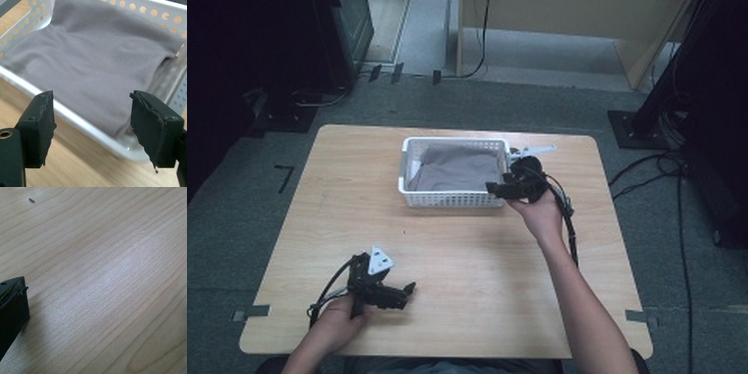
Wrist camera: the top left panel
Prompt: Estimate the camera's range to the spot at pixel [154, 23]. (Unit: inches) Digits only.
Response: 8.5

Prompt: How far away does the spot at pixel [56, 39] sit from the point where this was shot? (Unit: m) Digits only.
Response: 0.254

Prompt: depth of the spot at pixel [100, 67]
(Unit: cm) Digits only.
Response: 22.3

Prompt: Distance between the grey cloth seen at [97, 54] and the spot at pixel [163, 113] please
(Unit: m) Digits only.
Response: 0.169

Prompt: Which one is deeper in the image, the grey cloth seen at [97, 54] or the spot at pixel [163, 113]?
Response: grey cloth seen at [97, 54]

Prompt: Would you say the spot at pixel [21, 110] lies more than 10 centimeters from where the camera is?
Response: yes

